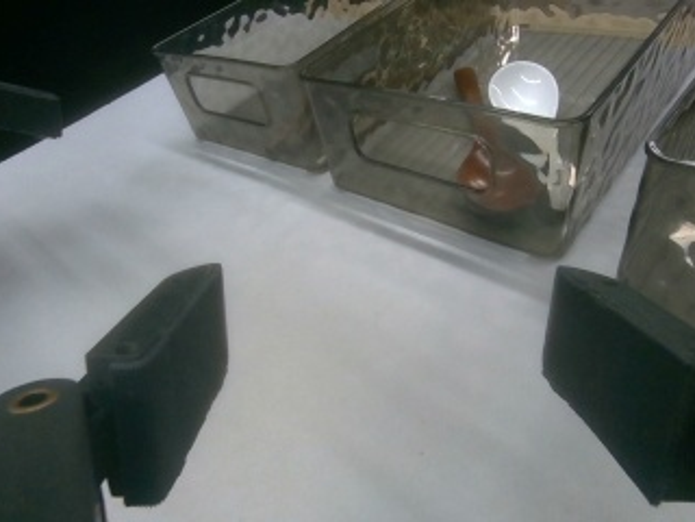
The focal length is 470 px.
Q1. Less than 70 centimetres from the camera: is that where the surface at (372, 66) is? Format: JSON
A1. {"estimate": true}

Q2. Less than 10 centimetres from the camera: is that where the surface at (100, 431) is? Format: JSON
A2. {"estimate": true}

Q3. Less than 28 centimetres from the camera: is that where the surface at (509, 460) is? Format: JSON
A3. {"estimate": true}

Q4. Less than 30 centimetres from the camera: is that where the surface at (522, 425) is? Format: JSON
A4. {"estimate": true}

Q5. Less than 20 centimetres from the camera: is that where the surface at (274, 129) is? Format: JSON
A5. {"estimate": false}

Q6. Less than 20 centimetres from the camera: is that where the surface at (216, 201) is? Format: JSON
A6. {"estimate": false}

